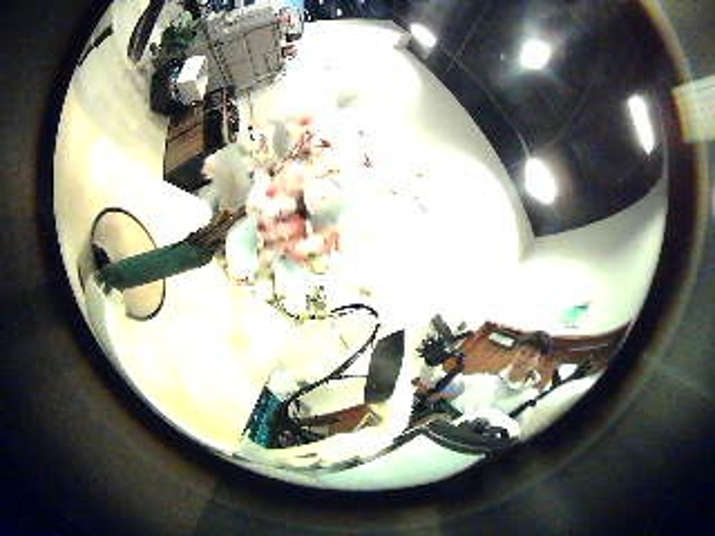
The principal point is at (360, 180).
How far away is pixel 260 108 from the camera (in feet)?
5.546

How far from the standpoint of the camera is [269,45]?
1.379m

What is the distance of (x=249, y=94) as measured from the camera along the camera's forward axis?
5.655ft
